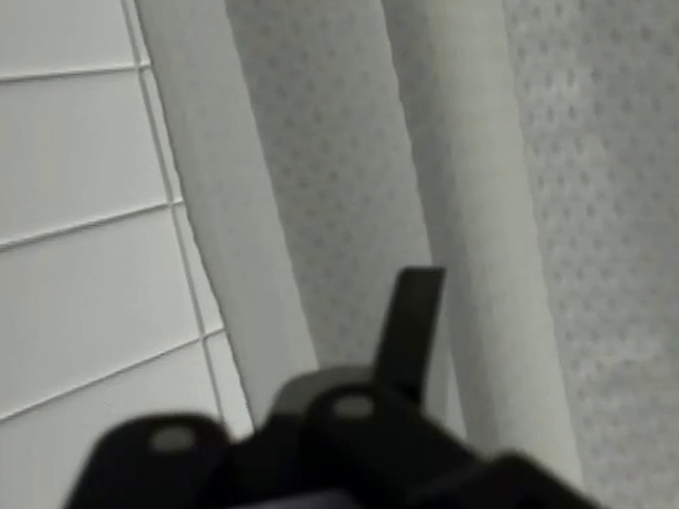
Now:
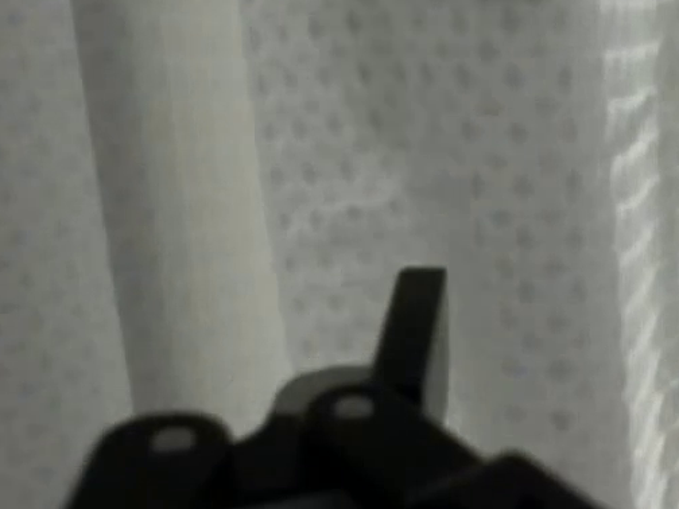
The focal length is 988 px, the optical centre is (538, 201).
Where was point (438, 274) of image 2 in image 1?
on the gripper
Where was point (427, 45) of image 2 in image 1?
out of view
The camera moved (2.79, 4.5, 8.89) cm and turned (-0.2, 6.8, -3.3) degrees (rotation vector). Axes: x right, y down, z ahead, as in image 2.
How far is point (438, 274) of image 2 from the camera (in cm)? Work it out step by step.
Match in image 1: it moves with the camera, so can't triangulate
Depth by eye ≈ 15.1 cm
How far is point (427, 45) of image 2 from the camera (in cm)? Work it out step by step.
Match in image 1: out of view, so can't triangulate
Depth by eye ≈ 17.7 cm
